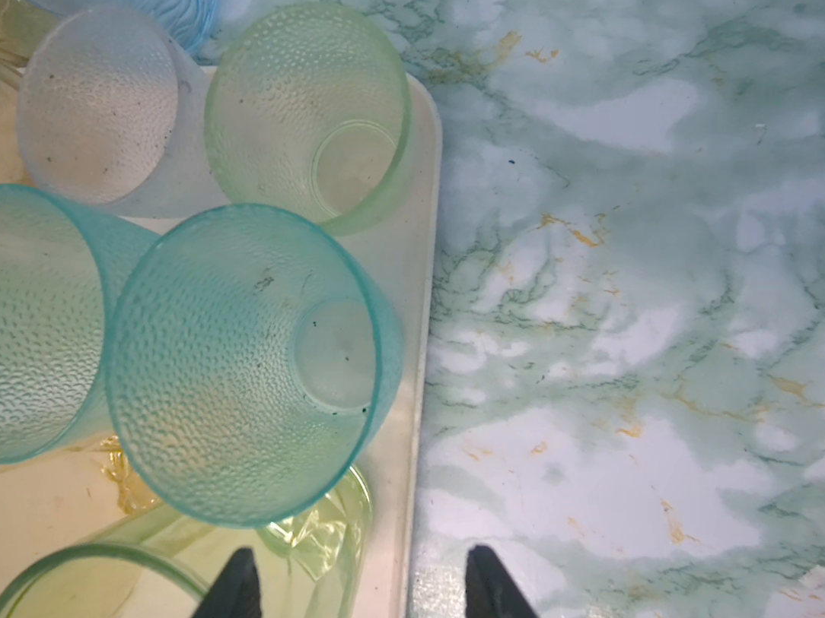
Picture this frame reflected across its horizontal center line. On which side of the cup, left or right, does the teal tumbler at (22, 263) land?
Left.
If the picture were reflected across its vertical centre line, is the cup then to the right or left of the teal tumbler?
Left.
